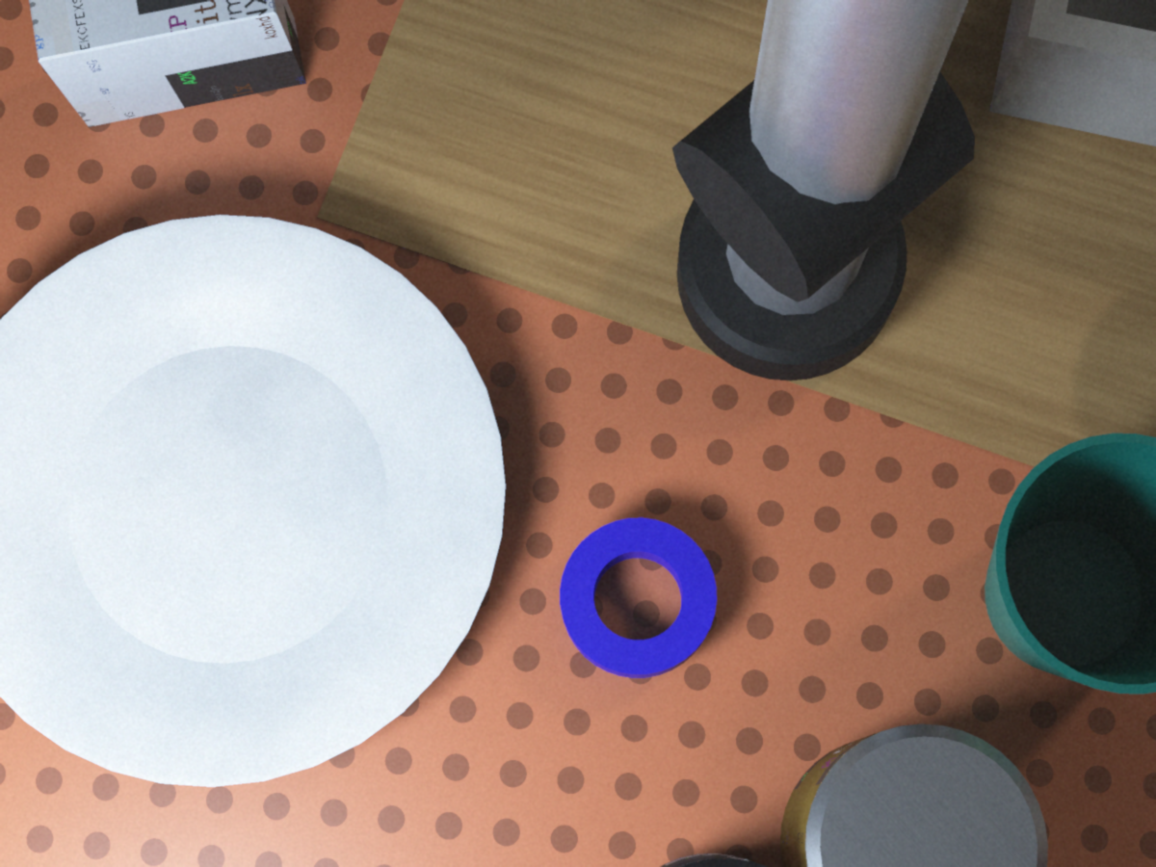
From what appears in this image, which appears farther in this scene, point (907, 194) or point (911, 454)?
point (911, 454)

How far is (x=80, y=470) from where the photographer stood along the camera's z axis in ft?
2.463

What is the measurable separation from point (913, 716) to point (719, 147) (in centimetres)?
24.4

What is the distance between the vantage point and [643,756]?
0.730 m

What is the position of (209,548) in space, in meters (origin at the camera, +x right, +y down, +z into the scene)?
(-0.136, 0.042, 0.744)

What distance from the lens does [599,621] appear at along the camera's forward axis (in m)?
0.721

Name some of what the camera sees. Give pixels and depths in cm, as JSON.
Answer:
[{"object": "plate", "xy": [235, 500], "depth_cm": 74.7}, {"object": "box", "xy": [164, 52], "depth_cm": 72.7}]

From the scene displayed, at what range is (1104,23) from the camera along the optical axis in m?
0.700

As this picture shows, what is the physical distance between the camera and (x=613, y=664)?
71.8cm

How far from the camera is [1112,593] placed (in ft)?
2.408

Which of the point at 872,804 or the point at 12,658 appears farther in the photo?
the point at 12,658

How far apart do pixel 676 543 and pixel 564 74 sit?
0.190 meters

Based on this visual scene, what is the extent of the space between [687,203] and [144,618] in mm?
255

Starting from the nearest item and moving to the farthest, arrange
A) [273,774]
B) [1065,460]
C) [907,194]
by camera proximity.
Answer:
[907,194] → [1065,460] → [273,774]

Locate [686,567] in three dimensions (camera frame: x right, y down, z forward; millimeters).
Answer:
(39, 48, 724)

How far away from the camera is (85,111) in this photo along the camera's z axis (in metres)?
0.764

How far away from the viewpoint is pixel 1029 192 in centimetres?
76.7

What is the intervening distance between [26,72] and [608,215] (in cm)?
23.4
